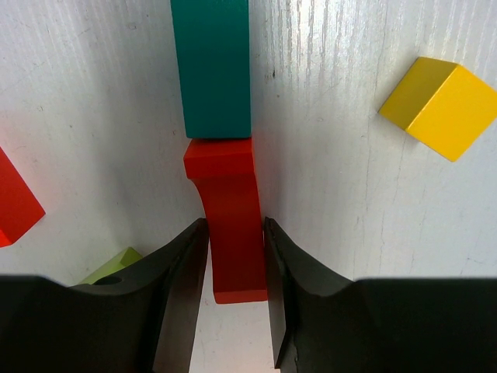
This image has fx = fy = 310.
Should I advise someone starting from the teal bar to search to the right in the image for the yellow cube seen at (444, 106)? Yes
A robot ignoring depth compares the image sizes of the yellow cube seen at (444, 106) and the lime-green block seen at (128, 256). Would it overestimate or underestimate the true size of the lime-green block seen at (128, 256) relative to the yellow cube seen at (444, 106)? Underestimate
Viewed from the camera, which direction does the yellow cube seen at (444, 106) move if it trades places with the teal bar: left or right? Left
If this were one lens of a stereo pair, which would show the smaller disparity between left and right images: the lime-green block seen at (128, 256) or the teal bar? The lime-green block
